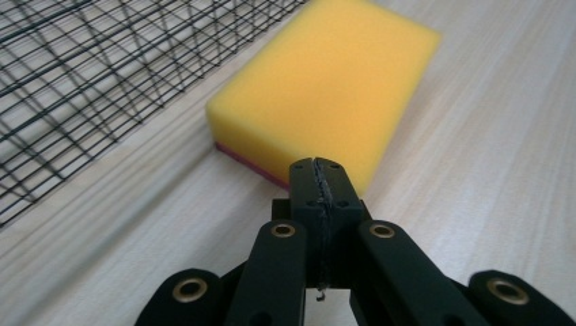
camera range to pixel [343, 260] - 0.077 m
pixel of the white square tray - Not in this picture
sponge (x, y) - [326, 87]
deeper of pixel [226, 232] and pixel [549, 99] - Pixel [549, 99]
